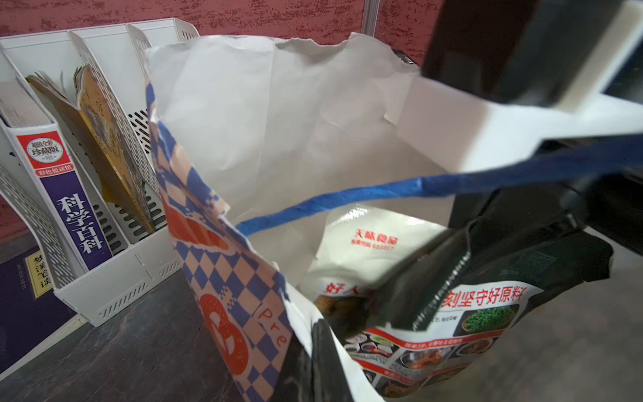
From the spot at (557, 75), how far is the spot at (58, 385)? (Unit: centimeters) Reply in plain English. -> The real-world distance between the spot at (557, 75) and the spot at (58, 385) is approximately 49.0 centimeters.
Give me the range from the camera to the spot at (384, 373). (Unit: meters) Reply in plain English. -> The camera is separated from the spot at (384, 373) by 0.184 meters.
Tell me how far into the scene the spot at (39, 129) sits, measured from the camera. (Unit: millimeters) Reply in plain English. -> The z-distance from the camera to the spot at (39, 129) is 211 millimeters.
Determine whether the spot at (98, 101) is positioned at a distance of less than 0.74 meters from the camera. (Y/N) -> Y
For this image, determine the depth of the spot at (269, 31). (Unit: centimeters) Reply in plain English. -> The camera sees the spot at (269, 31) at a depth of 58.6 centimeters.
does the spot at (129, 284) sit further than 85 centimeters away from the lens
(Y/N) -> N
